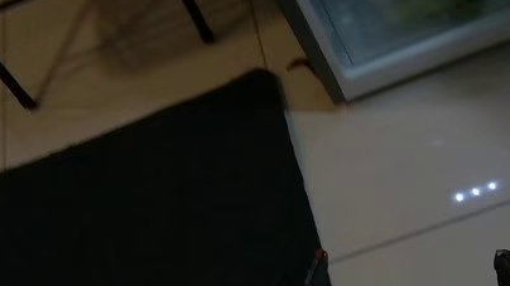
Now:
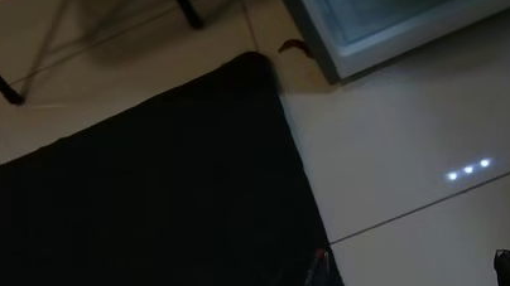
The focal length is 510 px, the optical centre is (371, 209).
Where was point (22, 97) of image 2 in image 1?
[35, 102]
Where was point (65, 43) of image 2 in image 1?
[80, 52]
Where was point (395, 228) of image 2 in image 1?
[392, 251]
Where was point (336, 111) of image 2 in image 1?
[340, 131]
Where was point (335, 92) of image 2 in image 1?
[339, 112]
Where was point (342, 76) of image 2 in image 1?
[347, 96]
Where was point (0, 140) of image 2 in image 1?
[12, 143]
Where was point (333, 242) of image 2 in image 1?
[330, 261]
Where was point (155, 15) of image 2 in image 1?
[170, 28]
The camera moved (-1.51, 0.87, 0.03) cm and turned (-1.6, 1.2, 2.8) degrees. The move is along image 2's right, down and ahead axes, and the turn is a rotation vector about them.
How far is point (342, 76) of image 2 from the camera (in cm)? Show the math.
Match in image 1: (347, 96)
Lens distortion: small
With the camera's turn undone = (347, 96) rotated by (1.6, -1.2, -2.8) degrees = (330, 82)
Disparity in x = 330 - 342 = -12 px
Pixels from centre = 330 - 371 = -41 px
Depth = (focal length * move right - pixels from centre * move ahead) / disparity = (510 * (-1.51) - (-41) * 0.03) / (-12) = (-770.1 - (-1.23)) / (-12) = -768.87 / (-12) = 64.1 cm
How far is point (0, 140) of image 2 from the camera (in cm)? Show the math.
Match in image 1: (12, 143)
Lens distortion: small
With the camera's turn undone = (12, 143) rotated by (1.6, -1.2, -2.8) degrees = (-9, 146)
Disparity in x = -9 - 0 = -9 px, too small to triangulate
Depth ~ 79.3 cm
